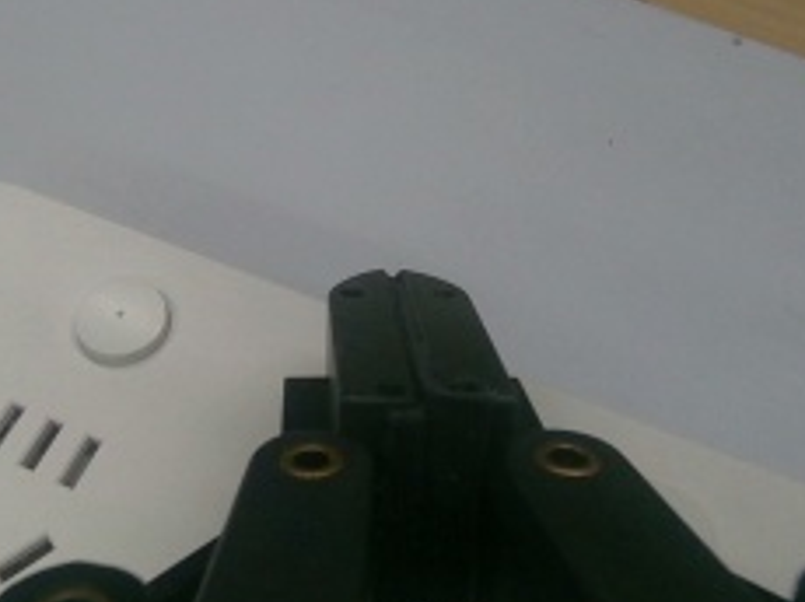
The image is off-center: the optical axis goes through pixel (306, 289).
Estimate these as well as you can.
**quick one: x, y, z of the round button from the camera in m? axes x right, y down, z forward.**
(-0.028, 0.005, 0.116)

